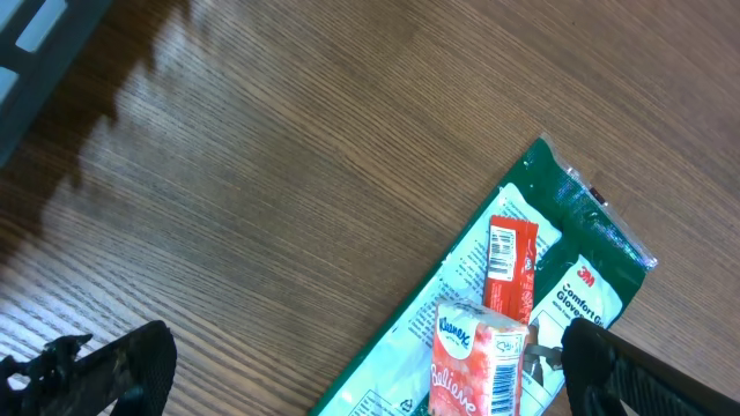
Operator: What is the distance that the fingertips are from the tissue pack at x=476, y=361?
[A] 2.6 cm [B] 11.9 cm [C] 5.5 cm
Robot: B
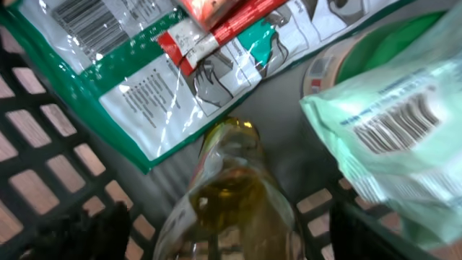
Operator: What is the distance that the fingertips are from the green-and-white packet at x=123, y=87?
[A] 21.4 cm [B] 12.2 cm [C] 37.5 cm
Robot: B
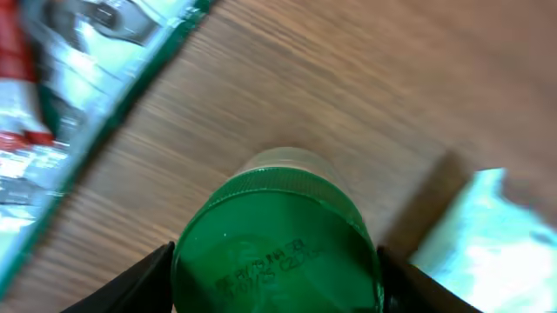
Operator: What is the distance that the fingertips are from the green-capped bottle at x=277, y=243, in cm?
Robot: 1.7 cm
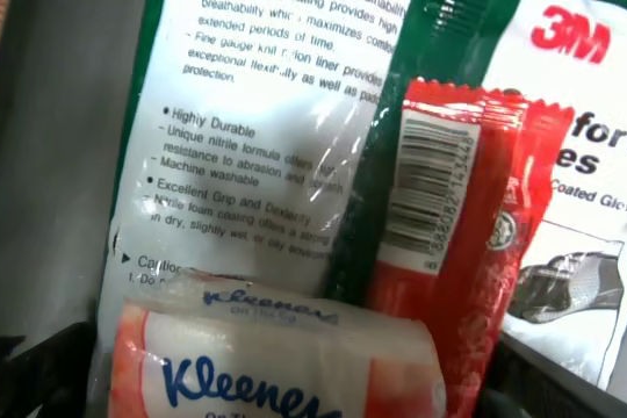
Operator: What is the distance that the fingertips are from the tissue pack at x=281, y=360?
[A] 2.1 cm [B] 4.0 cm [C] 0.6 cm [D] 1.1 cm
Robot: B
